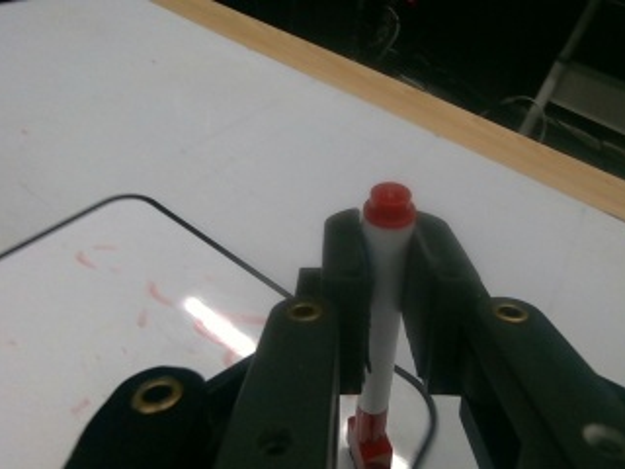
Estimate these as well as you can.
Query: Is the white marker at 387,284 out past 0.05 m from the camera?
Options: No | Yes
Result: Yes
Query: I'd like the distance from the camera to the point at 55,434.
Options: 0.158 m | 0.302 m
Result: 0.158 m
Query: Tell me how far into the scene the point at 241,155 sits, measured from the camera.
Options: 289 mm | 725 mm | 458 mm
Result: 289 mm
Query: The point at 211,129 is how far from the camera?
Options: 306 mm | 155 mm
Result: 306 mm
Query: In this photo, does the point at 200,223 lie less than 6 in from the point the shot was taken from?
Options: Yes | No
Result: No
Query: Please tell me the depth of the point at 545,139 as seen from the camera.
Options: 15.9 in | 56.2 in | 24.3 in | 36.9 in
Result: 56.2 in
